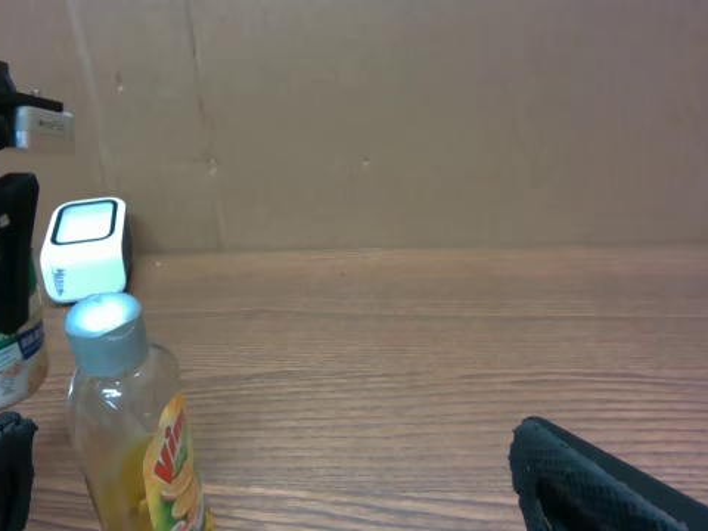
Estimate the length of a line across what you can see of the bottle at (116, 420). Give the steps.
True span ≈ 4.9 cm
Edge pixels: (70, 431), (183, 405)
Apparent span = √((183 - 70)² + (431 - 405)²) = 116 px
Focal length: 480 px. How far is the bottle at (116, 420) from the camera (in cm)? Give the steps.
Depth = focal length · true span / apparent span = 480 · 4.9 / 116 = 20.3 cm
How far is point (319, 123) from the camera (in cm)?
57.3
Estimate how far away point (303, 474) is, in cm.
31.4
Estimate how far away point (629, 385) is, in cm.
36.5
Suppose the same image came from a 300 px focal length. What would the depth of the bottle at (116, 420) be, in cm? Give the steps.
Depth = focal length · true span / apparent span = 300 · 4.9 / 116 = 12.7 cm
